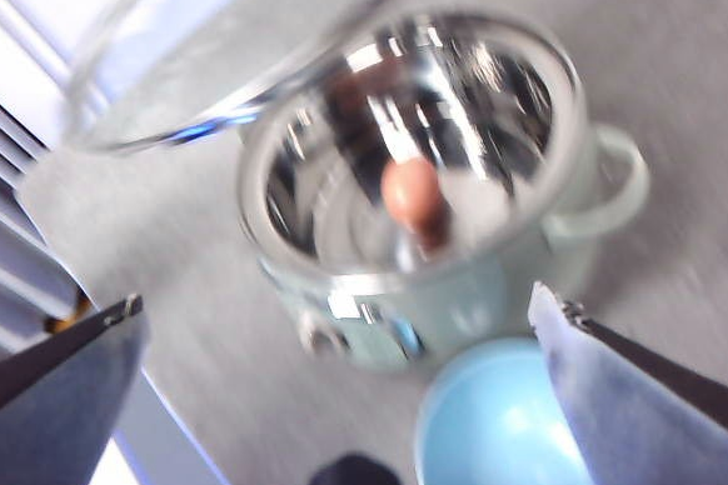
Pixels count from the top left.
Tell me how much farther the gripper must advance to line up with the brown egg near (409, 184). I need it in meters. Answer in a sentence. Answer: Moving straight along its axis, the tool tip reaches the level of the brown egg near (409, 184) after 0.257 m.
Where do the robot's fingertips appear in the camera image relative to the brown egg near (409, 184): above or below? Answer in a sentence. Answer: The robot's fingertips appear below the brown egg near (409, 184) in the camera image.
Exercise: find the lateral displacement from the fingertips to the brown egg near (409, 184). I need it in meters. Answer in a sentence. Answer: Centering the tool tip on the brown egg near (409, 184) calls for a sideways translation of 0.045 m to the right.
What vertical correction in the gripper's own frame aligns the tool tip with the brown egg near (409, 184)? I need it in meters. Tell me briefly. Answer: Move 0.059 m down.
